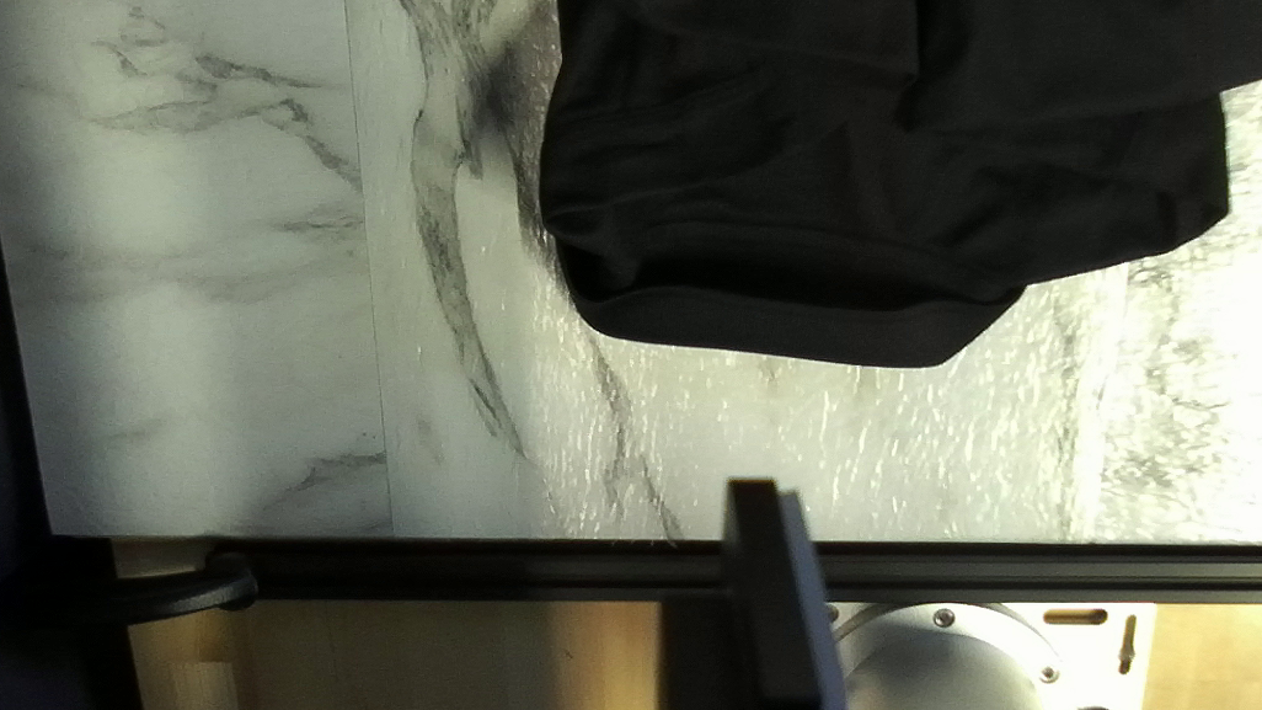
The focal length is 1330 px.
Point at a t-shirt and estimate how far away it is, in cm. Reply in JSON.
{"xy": [914, 41], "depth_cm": 48.0}
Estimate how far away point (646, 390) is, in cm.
56.6
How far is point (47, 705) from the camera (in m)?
0.641
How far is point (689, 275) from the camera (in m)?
0.519
